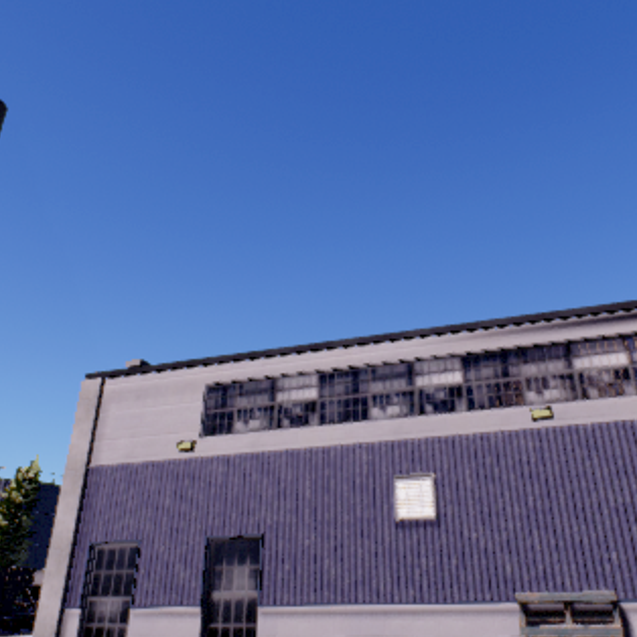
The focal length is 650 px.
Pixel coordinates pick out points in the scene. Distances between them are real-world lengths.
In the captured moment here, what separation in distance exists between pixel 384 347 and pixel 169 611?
8263 millimetres

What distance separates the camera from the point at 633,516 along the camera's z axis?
14.0 metres

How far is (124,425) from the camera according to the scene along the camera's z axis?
19.7 meters

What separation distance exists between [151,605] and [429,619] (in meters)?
6.95

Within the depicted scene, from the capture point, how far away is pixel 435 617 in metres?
14.9

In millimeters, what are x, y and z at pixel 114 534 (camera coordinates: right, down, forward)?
(-5355, 5609, 18505)

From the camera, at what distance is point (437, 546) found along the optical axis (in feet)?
50.2

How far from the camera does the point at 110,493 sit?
19.0 metres

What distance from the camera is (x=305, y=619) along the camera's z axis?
625 inches

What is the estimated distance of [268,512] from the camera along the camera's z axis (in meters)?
17.1

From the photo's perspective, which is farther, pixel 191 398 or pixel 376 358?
pixel 191 398

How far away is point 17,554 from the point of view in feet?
222

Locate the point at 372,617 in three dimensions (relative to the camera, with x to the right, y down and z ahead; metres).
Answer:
(1.24, 6.48, 15.35)

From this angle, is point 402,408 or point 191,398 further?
point 191,398

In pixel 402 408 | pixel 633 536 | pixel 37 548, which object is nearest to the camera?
pixel 633 536

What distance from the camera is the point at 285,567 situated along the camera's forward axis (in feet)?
54.1

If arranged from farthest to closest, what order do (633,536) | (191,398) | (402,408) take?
1. (191,398)
2. (402,408)
3. (633,536)

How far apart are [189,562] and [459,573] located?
22.2 feet

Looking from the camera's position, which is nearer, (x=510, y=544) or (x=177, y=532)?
(x=510, y=544)

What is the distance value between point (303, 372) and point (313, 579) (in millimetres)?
4985

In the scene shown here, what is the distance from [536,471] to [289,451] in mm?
6142

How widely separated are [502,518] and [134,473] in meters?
9.93

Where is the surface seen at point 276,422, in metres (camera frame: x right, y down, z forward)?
(-1.06, 2.71, 18.02)
